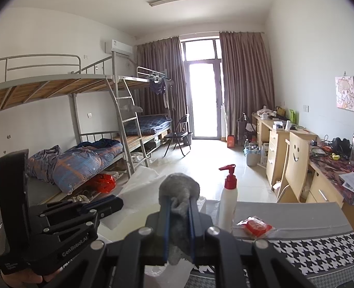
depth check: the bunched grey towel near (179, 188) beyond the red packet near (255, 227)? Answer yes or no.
No

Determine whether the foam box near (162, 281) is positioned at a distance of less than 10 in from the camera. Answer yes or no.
Yes

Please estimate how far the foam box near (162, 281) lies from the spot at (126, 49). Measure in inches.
161.3

